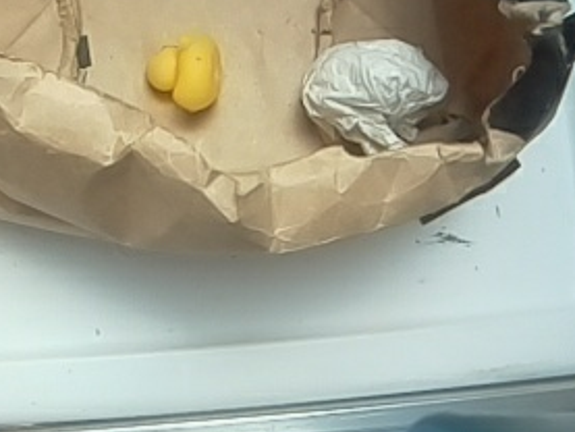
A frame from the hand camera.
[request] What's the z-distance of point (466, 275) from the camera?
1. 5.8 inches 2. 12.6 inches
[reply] 2
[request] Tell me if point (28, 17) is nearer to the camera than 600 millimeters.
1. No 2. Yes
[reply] 2
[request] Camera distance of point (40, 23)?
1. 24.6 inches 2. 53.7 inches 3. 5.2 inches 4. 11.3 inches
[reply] 4
